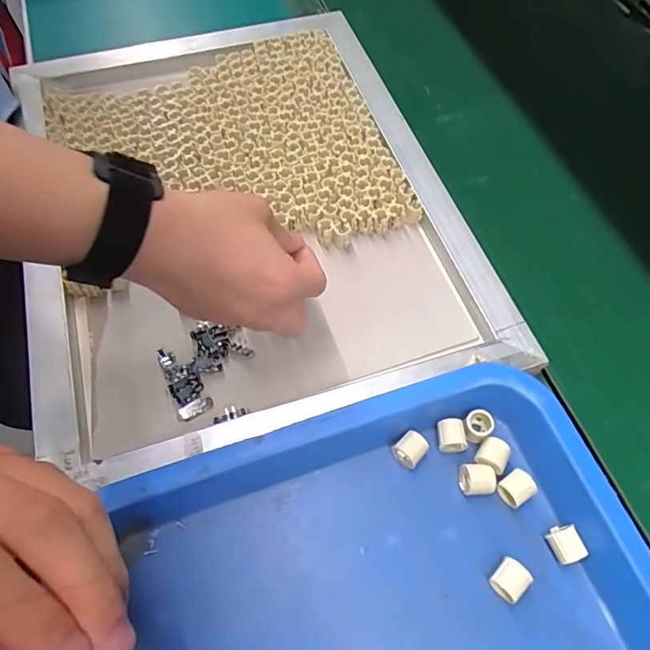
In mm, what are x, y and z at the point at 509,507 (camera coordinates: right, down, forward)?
(124, 123, 351)

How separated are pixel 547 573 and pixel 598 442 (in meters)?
0.108

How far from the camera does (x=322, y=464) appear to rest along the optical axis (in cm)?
35.7

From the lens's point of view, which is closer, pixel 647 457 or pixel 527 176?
pixel 647 457

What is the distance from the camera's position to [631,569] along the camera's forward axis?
32.2cm

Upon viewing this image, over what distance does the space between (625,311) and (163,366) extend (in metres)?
0.396

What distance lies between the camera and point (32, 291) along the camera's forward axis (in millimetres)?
397

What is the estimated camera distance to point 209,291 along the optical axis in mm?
297

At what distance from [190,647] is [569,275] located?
0.413 m

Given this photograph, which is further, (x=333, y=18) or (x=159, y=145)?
(x=333, y=18)

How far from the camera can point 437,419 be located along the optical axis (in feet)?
1.207

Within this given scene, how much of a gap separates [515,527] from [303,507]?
141mm

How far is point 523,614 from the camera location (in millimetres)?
322

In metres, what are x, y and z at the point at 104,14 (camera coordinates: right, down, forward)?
(-0.310, -0.437, 0.709)

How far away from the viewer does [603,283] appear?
467 mm

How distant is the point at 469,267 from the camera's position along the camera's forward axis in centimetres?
43.4

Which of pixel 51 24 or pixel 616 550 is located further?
pixel 51 24

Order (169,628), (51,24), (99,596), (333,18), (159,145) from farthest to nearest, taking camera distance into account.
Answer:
(51,24) > (333,18) > (159,145) > (169,628) > (99,596)

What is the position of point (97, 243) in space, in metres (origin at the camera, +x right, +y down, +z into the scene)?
(-0.116, -0.042, 0.260)

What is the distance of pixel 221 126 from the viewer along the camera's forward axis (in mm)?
495

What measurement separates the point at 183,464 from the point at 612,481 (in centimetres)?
29.9

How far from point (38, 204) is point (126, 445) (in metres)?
0.176

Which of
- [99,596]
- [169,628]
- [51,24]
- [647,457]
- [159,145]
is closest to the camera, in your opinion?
[99,596]
